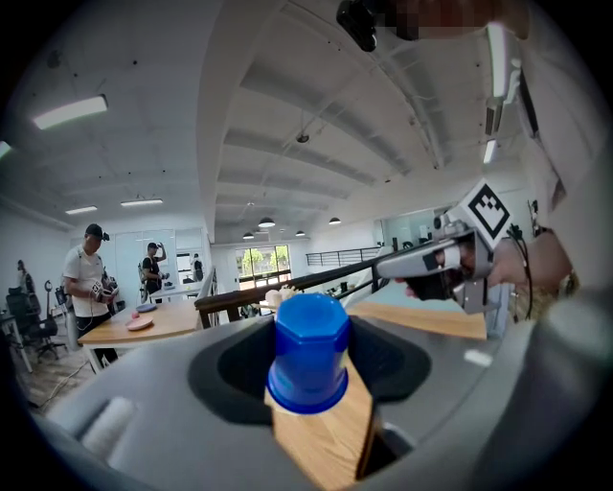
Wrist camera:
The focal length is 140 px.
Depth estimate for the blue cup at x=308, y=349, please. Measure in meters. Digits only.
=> 0.07
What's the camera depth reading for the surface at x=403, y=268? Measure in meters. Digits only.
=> 0.16
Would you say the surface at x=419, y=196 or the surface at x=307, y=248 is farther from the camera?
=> surface at x=307, y=248
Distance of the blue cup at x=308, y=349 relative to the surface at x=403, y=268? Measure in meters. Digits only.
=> 0.15
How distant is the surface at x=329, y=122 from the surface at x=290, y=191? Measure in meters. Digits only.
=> 3.39
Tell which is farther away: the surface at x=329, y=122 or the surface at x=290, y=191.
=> surface at x=290, y=191
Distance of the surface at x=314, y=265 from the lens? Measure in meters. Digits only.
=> 7.12
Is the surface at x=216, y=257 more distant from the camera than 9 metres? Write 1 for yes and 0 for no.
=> 0
